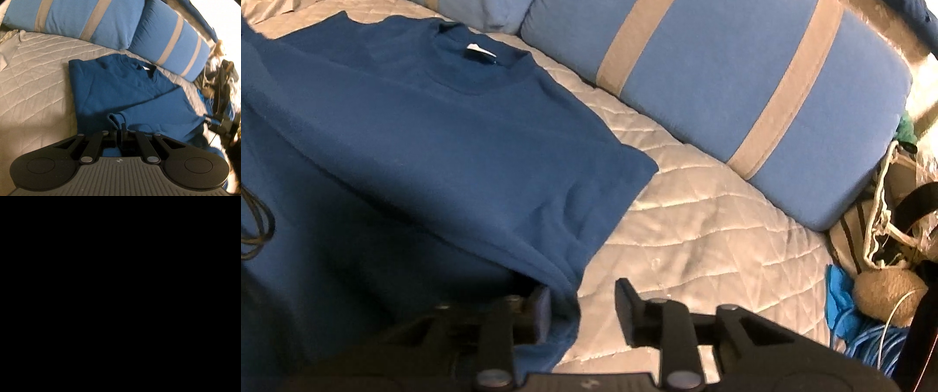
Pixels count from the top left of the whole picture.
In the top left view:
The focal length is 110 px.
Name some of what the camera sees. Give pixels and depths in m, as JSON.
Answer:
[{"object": "dark blue sweatshirt", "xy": [114, 84], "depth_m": 0.267}, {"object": "grey quilted bedspread", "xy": [34, 78], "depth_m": 0.199}]

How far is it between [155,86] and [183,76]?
1.238 ft

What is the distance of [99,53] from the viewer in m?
0.38

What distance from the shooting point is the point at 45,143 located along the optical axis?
0.468 ft

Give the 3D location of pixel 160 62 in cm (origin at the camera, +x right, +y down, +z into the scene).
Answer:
(21.2, -20.0, 53.6)

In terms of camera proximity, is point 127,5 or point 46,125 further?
point 127,5

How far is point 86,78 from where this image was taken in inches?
9.38

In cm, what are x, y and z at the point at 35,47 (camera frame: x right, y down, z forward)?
(-27.4, -17.0, 25.1)

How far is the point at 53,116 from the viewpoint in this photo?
0.583 ft

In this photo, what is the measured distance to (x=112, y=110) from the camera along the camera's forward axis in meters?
0.22

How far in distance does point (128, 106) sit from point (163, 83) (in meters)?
0.29

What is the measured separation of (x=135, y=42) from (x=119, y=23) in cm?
12.6

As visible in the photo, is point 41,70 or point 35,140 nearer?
point 35,140

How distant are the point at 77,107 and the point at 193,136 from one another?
0.36 metres

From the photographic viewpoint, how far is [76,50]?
0.34 m

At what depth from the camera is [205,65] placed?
64.1 cm

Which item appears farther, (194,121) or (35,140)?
(194,121)

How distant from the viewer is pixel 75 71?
0.781 feet
